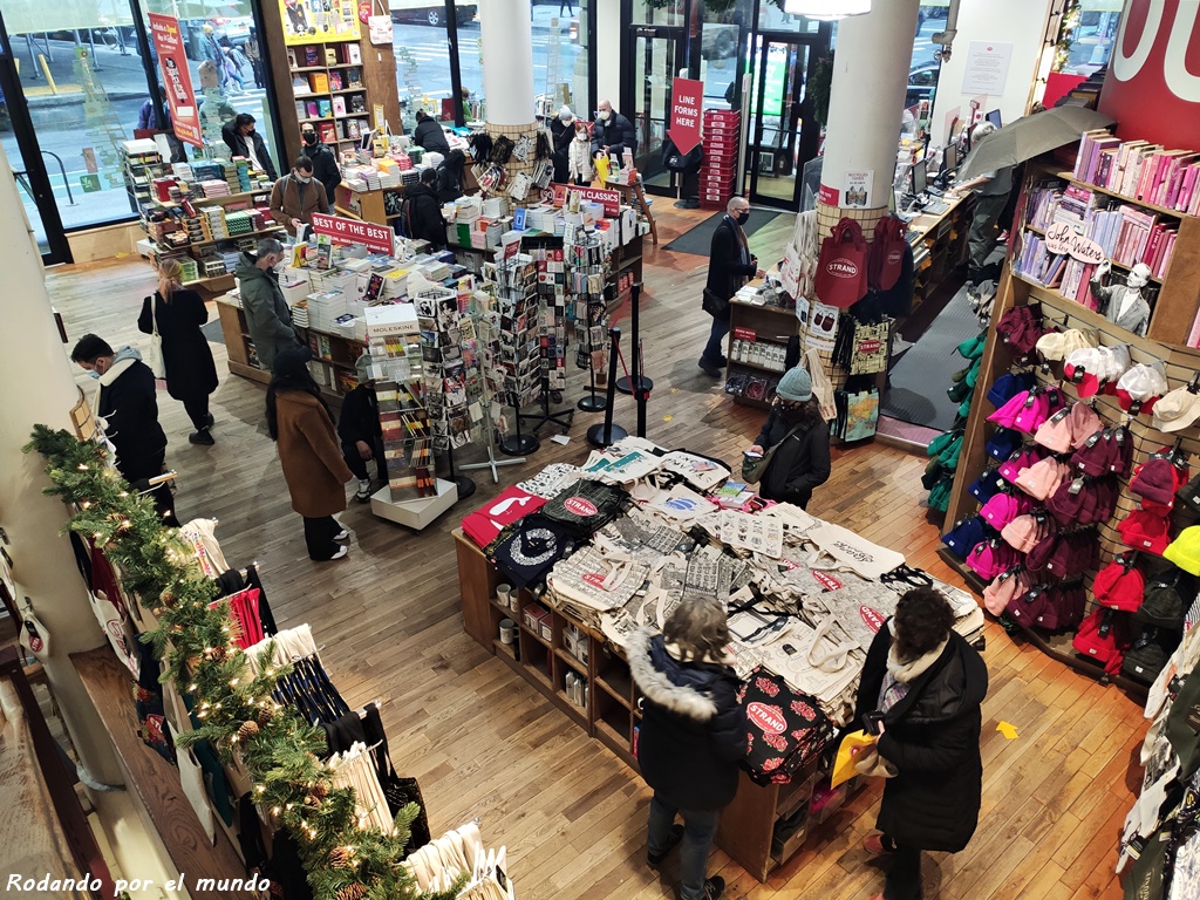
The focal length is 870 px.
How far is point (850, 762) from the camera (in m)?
3.54
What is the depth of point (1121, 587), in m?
4.79
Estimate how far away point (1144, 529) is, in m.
4.60
